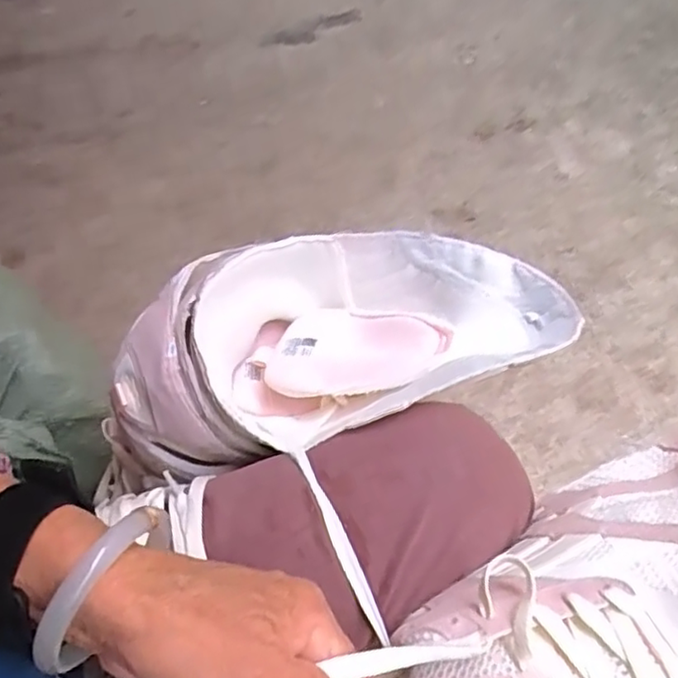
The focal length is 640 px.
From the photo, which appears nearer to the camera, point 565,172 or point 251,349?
point 251,349

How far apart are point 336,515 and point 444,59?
3.581 feet

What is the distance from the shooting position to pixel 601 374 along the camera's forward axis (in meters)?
0.82

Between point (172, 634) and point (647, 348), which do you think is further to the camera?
point (647, 348)

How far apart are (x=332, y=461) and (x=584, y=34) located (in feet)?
3.96

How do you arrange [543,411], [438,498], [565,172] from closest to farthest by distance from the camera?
[438,498] → [543,411] → [565,172]

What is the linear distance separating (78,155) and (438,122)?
0.65m

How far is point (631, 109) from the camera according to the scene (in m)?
1.08

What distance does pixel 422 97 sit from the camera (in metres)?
1.12

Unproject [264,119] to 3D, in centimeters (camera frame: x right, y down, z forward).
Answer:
(-12.8, -37.8, 109.7)

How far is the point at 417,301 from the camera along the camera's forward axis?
0.45 metres

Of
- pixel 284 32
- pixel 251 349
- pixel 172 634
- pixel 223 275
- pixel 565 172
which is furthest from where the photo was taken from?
pixel 284 32

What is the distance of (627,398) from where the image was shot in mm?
809

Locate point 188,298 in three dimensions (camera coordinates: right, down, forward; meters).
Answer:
(-0.097, -0.026, 0.408)

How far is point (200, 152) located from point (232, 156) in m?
0.05

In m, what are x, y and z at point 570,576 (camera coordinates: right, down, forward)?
(0.106, 0.109, 0.294)

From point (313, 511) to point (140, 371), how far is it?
152 millimetres

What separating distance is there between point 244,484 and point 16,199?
0.90m

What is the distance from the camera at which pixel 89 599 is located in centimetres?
21.8

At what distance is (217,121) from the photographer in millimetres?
1106

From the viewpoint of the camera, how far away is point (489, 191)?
101.0 cm

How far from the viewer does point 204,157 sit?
107.0cm
